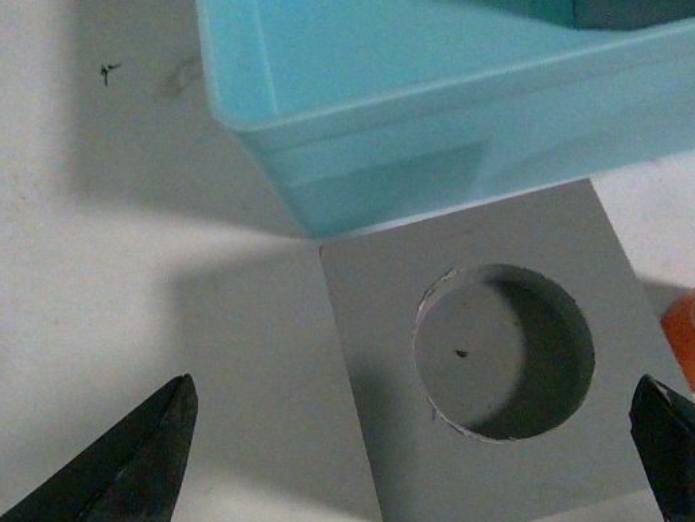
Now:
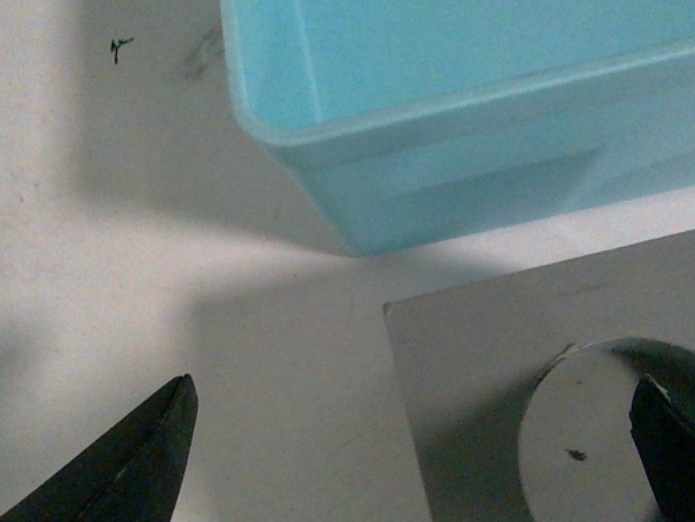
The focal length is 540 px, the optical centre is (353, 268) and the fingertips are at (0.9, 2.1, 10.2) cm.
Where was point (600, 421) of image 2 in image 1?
[477, 330]
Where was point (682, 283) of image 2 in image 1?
[527, 226]
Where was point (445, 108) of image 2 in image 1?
[371, 101]
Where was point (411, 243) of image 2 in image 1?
[354, 224]
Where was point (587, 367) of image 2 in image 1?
[469, 292]
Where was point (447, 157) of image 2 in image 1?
[370, 144]
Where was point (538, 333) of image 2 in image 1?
[427, 263]
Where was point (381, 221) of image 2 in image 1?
[327, 202]
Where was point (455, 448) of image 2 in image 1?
[370, 347]
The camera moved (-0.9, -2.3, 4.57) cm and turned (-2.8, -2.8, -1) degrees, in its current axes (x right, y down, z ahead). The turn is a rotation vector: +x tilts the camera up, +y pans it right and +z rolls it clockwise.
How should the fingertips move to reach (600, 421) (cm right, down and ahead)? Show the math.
Same point in image 1: (477, 330)
Lens distortion: small
With the camera's turn undone = (477, 330) rotated by (2.8, 2.8, 1) degrees = (504, 306)
Shift in y = 306 - 421 = -115 px
Pixels from centre = 306 - 268 = 38 px
Depth = (focal length · move down - pixels from centre · move ahead) / shift = (540 · (-2.3) - 38 · 4.57) / (-115) = (-1242 - 173.66) / (-115) = -1415.66 / (-115) = 12.3 cm
Right of the camera = (x - centre x) · depth / focal length = (600 - 353) · 12.3 / 540 = 5.6 cm
Down from the camera = (y - centre y) · depth / focal length = (421 - 268) · 12.3 / 540 = 3.5 cm
From the fingertips = (right, down, depth) - fingertips = (5.6, 3.5, 12.3) - (0.9, 2.1, 10.2) = (4.7, 1.4, 2.1) cm
Between the fingers? no
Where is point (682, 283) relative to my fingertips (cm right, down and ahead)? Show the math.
Same point in image 1: (527, 226)
Lens distortion: small
With the camera's turn undone = (527, 226) rotated by (2.8, 2.8, 1) degrees = (559, 202)
Shift in x = 559 - 682 = -123 px
Pixels from centre = 559 - 353 = 206 px
Depth = (focal length · move right - pixels from centre · move ahead) / shift = (540 · (-0.9) - 206 · 4.57) / (-123) = (-486 - 941.42) / (-123) = -1427.42 / (-123) = 11.6 cm
Right of the camera = (x - centre x) · depth / focal length = (682 - 353) · 11.6 / 540 = 7.1 cm
Down from the camera = (y - centre y) · depth / focal length = (283 - 268) · 11.6 / 540 = 0.3 cm
From the fingertips = (right, down, depth) - fingertips = (7.1, 0.3, 11.6) - (0.9, 2.1, 10.2) = (6.2, -1.8, 1.4) cm
Between the fingers? no
